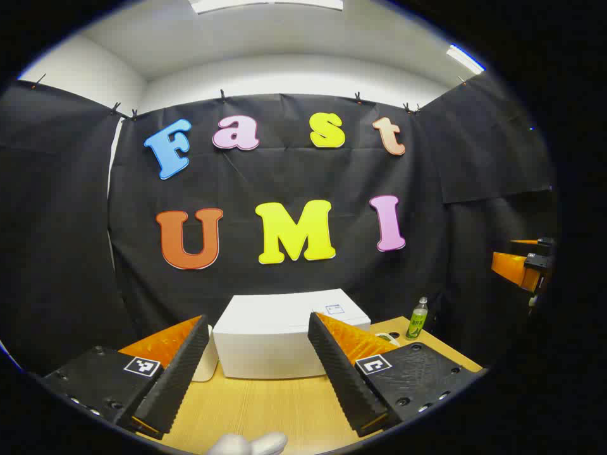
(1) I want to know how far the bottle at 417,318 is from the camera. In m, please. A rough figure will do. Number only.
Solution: 0.57
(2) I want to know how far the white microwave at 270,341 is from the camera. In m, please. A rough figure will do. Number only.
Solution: 0.41
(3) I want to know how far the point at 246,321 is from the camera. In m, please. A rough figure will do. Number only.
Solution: 0.45
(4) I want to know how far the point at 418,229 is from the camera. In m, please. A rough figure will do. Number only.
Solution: 0.94
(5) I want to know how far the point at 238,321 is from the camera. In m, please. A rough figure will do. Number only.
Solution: 0.45
